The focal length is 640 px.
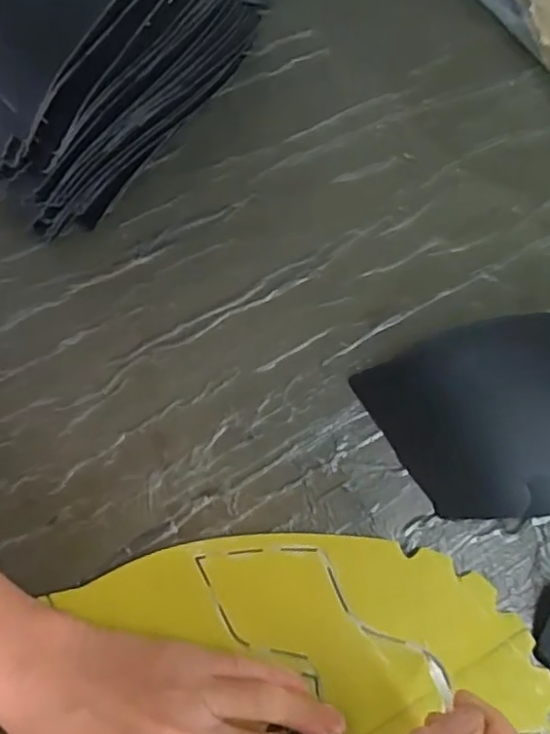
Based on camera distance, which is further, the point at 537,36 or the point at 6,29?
the point at 537,36

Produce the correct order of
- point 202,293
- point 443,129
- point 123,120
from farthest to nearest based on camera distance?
point 443,129
point 202,293
point 123,120

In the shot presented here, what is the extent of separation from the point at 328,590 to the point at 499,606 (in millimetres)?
94

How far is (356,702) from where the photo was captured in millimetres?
328

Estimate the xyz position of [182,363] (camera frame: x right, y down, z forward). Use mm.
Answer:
(-58, -3, 398)

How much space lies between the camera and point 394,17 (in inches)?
19.79

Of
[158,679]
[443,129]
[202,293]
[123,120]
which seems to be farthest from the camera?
[443,129]

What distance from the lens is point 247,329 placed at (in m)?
0.407

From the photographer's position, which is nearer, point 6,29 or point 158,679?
point 158,679

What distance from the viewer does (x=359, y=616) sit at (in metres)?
0.346

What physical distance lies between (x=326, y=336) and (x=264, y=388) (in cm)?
5.3

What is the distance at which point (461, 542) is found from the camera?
36.3cm

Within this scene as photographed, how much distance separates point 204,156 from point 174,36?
100mm

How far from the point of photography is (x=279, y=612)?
13.61 inches

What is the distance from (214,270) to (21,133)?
0.485 feet

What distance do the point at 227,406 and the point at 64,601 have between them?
13.8 cm

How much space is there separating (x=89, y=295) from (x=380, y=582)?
0.824 feet

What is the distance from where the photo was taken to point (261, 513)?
1.204 ft

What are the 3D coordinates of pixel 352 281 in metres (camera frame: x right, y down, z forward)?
(0.052, -0.057, 0.421)

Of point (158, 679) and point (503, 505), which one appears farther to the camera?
point (503, 505)

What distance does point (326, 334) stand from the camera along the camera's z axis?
1.336 ft

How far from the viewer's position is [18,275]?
0.413 metres

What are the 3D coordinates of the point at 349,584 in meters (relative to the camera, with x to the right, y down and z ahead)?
(0.041, 0.119, 0.352)
